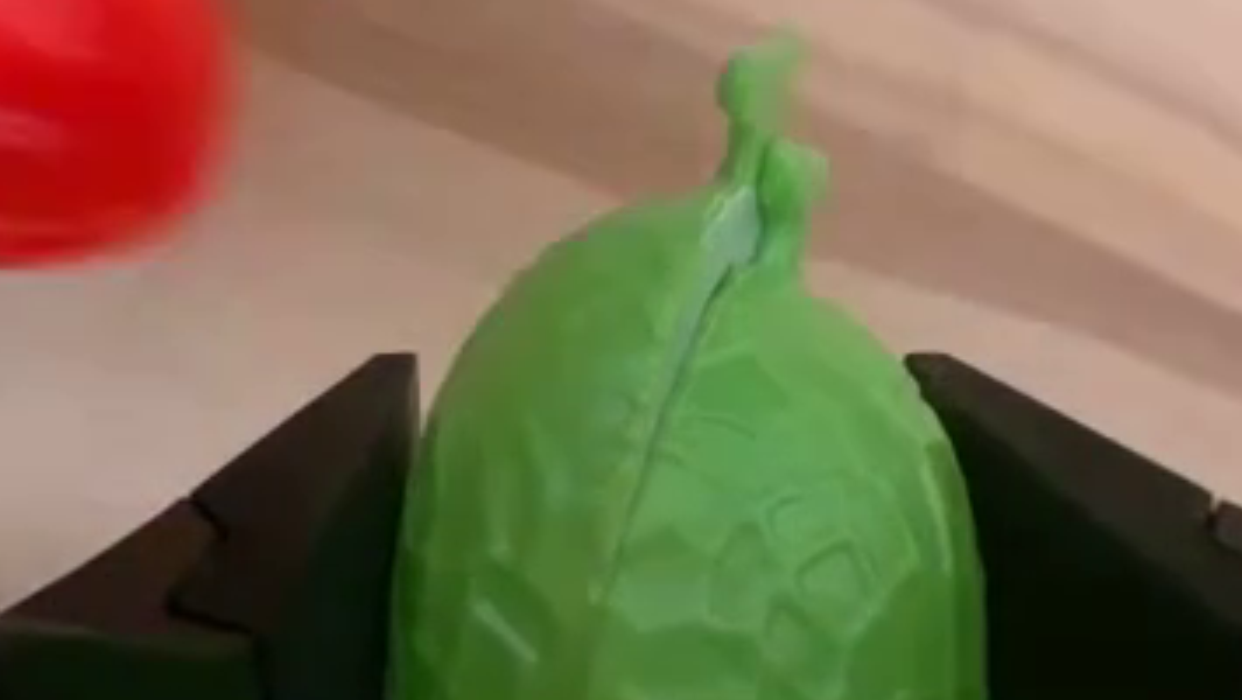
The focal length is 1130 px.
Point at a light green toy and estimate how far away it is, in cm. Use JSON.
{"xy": [694, 586], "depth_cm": 7.1}
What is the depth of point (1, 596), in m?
0.174
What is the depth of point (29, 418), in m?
0.171
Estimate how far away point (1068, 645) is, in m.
0.078
